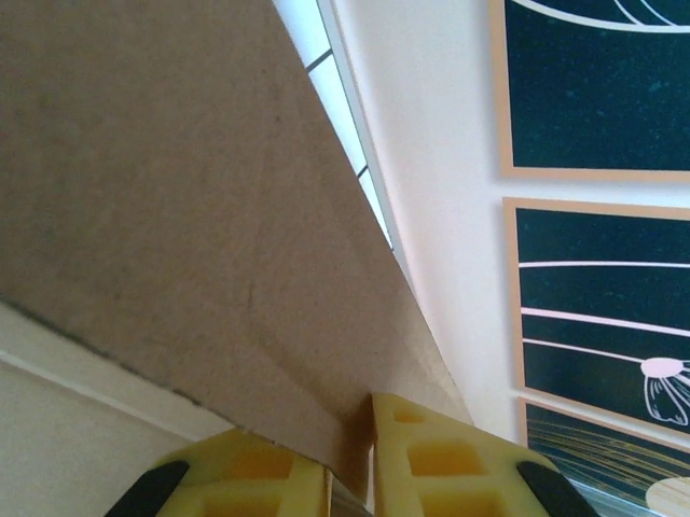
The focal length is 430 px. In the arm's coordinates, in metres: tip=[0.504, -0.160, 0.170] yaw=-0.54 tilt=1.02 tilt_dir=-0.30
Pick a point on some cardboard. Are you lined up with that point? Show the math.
Cardboard: pixel (229, 191)
Where the gripper would land, going straight down: (349, 416)
Error right in the picture ~ -0.026 m
Error up in the picture ~ 0.051 m
Picture right, in the arm's axes = (cos(yaw), sin(yaw)) = (cos(-0.54), sin(-0.54)) = (0.858, -0.514)
Picture up, in the arm's axes = (-sin(yaw), cos(yaw)) = (0.514, 0.858)
Move = error right * picture right + error up * picture up = -0.026 * (0.858, -0.514) + 0.051 * (0.514, 0.858) = (0.004, 0.057) m
Target = tip + move = (0.504, -0.160) + (0.004, 0.057) = (0.508, -0.103) m
Length of the move = sqrt(0.004**2 + 0.057**2) = 0.057 m
Lined up (within 0.02 m)? 0.057 >= 0.02, so no
